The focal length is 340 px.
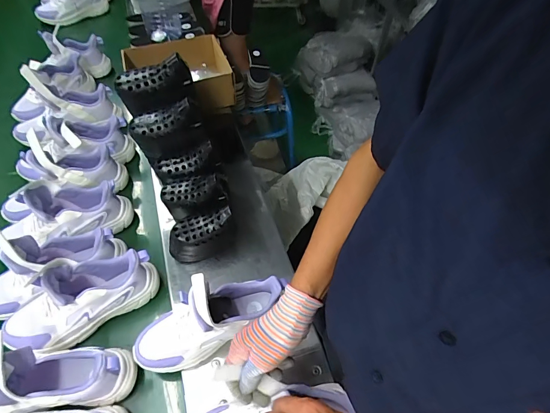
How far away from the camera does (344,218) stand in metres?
0.419

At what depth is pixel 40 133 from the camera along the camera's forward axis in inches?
32.19

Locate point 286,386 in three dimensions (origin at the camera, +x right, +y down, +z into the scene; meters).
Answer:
(0.015, 0.236, 0.443)

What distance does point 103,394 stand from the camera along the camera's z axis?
1.700ft

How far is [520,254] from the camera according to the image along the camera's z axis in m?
0.185

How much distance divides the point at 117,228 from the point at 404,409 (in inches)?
24.83

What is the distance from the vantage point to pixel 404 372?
29.7 centimetres

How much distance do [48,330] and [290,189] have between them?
0.858m

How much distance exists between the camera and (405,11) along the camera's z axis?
1.386 meters

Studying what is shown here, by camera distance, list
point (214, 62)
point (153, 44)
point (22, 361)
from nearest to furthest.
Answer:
point (22, 361)
point (153, 44)
point (214, 62)

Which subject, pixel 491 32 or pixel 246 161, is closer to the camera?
pixel 491 32

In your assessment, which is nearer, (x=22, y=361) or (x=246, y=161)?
(x=22, y=361)

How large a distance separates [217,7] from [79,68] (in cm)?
74.4

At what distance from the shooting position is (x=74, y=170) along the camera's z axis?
710mm

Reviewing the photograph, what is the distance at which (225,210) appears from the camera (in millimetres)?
612

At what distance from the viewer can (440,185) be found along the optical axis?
0.243 meters

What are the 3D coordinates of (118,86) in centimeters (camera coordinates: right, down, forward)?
(-32.4, -24.9, 69.9)

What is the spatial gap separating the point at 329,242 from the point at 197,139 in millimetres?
433

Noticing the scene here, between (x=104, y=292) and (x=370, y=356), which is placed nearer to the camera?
(x=370, y=356)

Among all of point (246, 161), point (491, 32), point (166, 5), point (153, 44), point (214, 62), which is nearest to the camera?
point (491, 32)

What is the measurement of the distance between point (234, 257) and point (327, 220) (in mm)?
301

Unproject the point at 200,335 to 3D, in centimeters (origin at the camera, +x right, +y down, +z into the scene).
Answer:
(-11.2, 19.3, 50.5)

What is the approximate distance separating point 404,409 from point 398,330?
0.255ft
